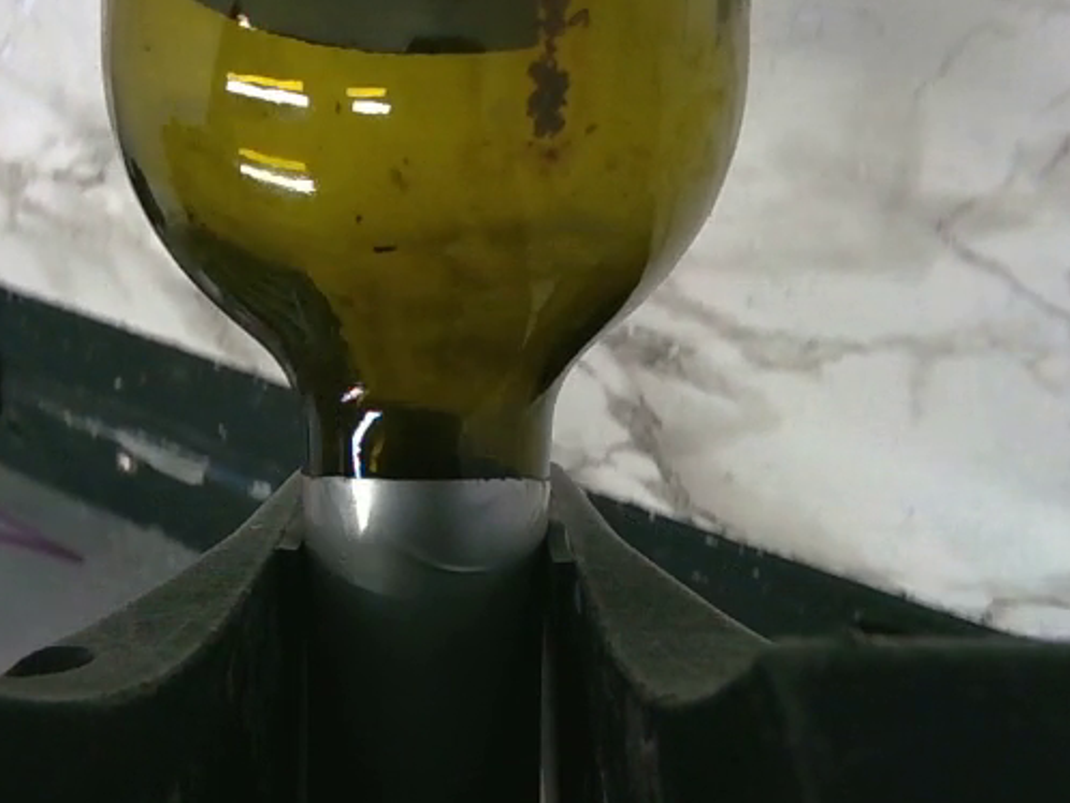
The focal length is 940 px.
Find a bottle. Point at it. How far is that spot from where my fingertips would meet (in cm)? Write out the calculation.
Where the fingertips would meet: pixel (440, 476), depth ~ 14.9 cm
Bottle: pixel (426, 20), depth ~ 7.9 cm
Ahead = object depth - fingertip depth = 7.9 - 14.9 = -7.0 cm
Right of the fingertips ~ 0.1 cm
Down from the fingertips ~ -4.8 cm
Straight-line distance = sqrt(ahead**2 + right**2 + down**2) = sqrt((-7.0)**2 + 0.1**2 + (-4.8)**2) = 8.5 cm
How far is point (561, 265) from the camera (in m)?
0.090
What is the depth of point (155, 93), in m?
0.089
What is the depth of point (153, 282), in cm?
37.9
